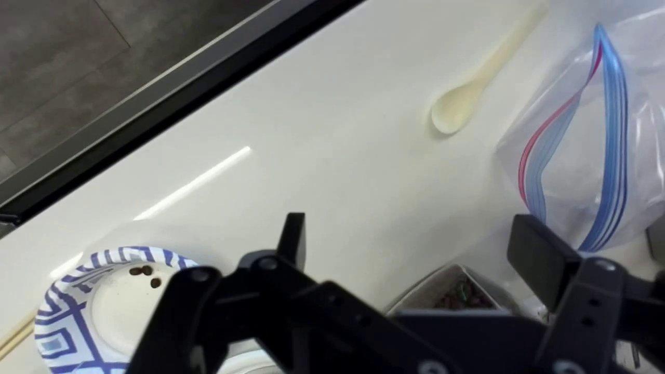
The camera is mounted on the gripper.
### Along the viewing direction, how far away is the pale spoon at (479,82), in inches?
The depth is 13.4 inches.

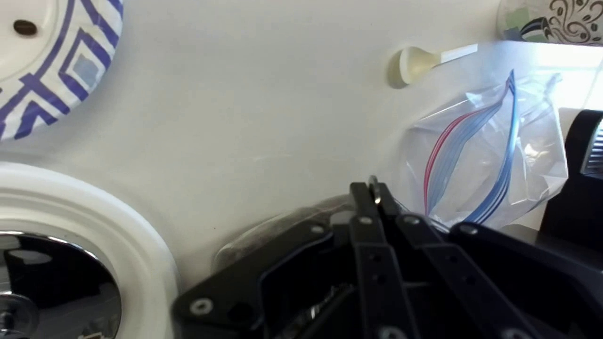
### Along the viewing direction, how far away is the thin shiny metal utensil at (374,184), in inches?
The depth is 6.5 inches.

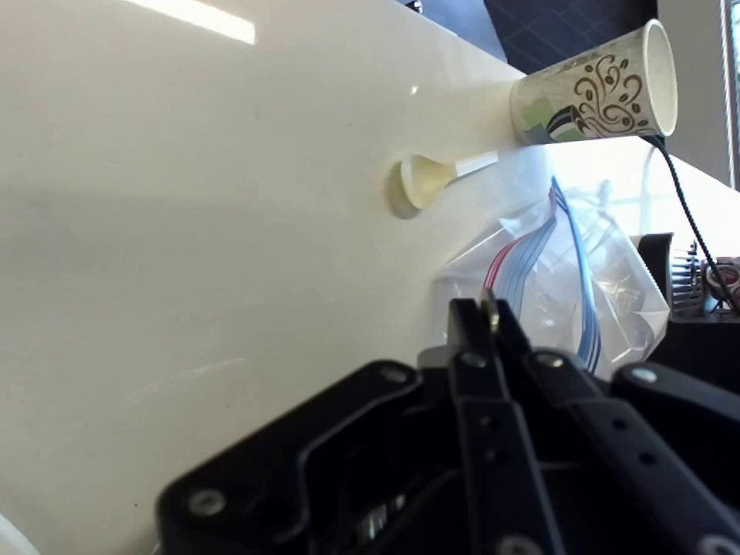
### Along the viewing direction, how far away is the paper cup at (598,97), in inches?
The depth is 16.9 inches.

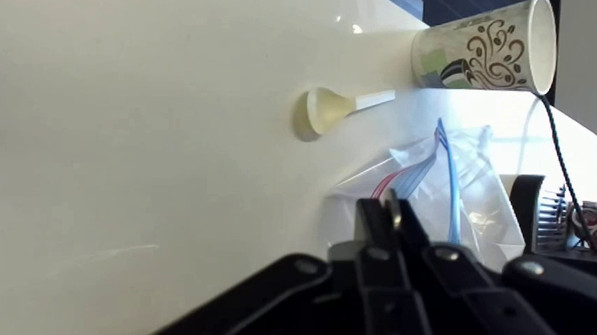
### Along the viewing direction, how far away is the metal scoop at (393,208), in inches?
The depth is 6.3 inches.

